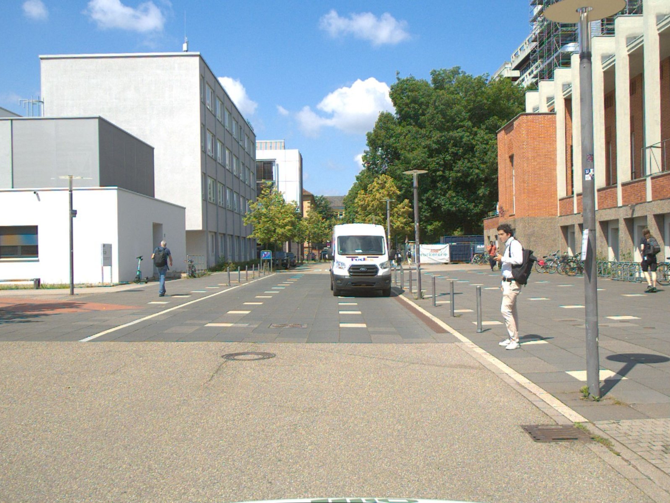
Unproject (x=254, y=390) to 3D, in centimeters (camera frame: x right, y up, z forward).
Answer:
(-89, -145, 743)

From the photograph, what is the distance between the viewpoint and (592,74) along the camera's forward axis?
6868 millimetres

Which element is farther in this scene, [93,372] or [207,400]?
[93,372]

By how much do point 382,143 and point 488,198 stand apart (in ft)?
45.4

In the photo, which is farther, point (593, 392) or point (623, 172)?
point (623, 172)

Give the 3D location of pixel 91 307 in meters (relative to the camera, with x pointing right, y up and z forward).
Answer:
(-6.44, -1.42, 17.84)

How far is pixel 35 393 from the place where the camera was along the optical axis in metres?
7.29

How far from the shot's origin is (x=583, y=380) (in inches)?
302

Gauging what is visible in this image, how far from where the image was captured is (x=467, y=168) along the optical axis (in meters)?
68.2

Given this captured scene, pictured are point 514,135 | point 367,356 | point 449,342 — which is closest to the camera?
point 367,356

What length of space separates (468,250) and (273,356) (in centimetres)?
5934

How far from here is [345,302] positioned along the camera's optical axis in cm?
2025

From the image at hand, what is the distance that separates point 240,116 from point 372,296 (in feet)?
180

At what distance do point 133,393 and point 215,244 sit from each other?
5133cm

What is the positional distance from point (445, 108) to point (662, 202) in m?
43.3

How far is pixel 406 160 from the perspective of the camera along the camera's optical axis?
6949cm

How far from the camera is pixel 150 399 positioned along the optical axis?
22.5 ft

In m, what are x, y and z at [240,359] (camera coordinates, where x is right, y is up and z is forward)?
(-1.33, -1.45, 9.53)

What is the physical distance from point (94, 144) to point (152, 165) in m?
10.1

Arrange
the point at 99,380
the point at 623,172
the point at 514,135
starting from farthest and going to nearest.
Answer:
the point at 514,135 > the point at 623,172 > the point at 99,380

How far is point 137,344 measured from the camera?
11.0 meters

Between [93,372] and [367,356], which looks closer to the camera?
[93,372]

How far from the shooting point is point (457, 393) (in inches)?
280
